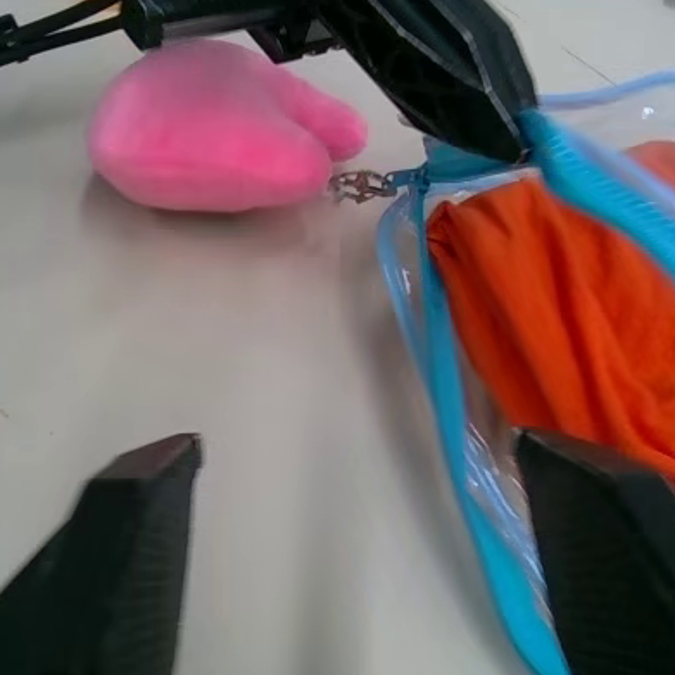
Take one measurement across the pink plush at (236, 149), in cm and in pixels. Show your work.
Actual span ≈ 8.0 cm
Opposite edges: (112, 82), (317, 194)
Apparent span = √((317 - 112)² + (194 - 82)²) = 234 px
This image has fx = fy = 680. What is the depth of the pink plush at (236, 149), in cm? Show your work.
Distance from the camera = focal length × actual span / apparent span = 680 × 8.0 / 234 = 23.2 cm
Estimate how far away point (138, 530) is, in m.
0.070
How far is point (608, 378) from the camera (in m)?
0.182
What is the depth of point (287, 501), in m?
0.205
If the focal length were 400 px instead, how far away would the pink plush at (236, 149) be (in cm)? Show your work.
Distance from the camera = focal length × actual span / apparent span = 400 × 8.0 / 234 = 13.7 cm
